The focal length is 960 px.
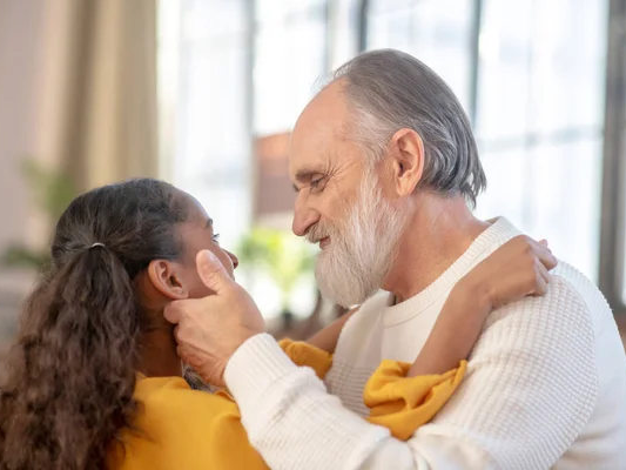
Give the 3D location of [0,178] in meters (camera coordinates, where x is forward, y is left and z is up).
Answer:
(8.03, 2.60, 0.47)

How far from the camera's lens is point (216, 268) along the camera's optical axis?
1.79 metres

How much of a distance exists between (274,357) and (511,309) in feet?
1.47

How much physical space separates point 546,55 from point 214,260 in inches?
130

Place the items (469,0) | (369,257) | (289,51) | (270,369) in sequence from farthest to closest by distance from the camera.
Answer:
(289,51) > (469,0) > (369,257) > (270,369)

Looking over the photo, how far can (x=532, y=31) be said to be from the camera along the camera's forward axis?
4771mm

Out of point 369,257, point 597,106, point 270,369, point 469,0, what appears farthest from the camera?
point 469,0

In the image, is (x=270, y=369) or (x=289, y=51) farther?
(x=289, y=51)

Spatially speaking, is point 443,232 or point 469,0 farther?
point 469,0

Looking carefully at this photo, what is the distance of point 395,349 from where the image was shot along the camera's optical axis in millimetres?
2130

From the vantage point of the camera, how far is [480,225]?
210 centimetres

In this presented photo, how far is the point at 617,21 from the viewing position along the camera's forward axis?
4.24 m

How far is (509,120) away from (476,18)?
2.03 ft

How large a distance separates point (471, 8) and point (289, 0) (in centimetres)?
191

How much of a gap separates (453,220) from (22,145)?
21.2ft

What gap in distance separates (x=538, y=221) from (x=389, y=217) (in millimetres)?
2709

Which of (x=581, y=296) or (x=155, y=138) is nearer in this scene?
(x=581, y=296)

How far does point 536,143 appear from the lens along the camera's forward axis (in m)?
4.72

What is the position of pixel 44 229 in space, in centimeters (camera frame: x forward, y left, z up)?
(740, 206, 4)

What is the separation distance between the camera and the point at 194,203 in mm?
2015

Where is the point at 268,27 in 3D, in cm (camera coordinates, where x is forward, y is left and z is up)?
(685, 32, 147)

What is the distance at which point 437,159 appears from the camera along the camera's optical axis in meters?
2.08

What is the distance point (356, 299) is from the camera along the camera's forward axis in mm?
2132
